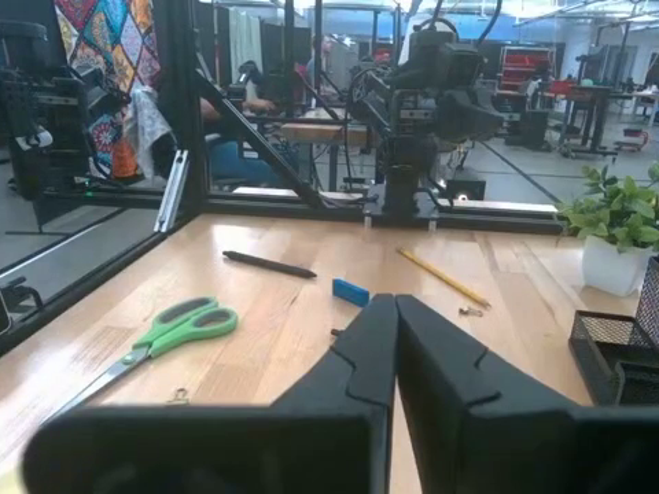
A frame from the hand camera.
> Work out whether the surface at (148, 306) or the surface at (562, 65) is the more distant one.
The surface at (562, 65).
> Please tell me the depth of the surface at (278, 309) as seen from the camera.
19.0 inches.
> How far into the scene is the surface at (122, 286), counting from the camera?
21.0 inches.
